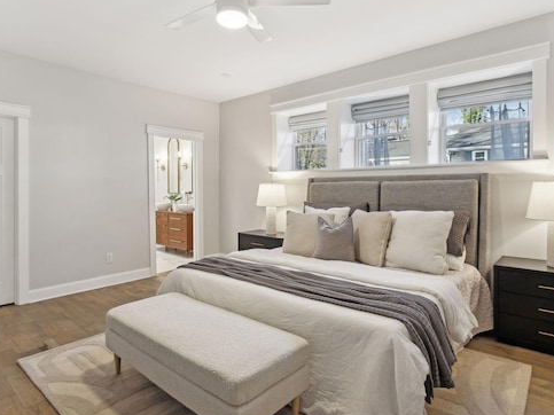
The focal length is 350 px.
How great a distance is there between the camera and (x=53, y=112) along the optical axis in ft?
12.7

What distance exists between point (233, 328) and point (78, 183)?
3.18 meters

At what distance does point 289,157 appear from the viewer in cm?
492

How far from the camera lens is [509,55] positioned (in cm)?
292

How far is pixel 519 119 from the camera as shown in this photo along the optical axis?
308cm

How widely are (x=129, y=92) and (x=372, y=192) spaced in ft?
11.1

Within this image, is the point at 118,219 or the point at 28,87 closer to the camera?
the point at 28,87

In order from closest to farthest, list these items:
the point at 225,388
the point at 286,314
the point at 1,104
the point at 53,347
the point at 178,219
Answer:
1. the point at 225,388
2. the point at 286,314
3. the point at 53,347
4. the point at 1,104
5. the point at 178,219

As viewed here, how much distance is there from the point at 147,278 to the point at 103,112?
88.4 inches

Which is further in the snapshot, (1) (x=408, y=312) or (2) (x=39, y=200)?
(2) (x=39, y=200)

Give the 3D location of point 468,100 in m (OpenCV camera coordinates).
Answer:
(1.87, -1.05, 3.33)

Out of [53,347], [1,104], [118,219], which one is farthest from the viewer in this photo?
[118,219]

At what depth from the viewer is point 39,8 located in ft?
8.74

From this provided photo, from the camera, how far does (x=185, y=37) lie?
319cm

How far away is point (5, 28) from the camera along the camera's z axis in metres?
2.99

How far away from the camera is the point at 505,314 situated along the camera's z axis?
9.00ft

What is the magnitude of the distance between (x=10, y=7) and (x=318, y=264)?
3.15 meters

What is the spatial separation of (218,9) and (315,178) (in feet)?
8.30

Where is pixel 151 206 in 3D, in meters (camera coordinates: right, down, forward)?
(-1.74, -0.01, 4.84)

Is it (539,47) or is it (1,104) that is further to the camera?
(1,104)

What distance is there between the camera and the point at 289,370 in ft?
5.77

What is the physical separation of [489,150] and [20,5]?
13.7 ft

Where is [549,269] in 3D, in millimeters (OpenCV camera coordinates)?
(2030, 462, 2590)
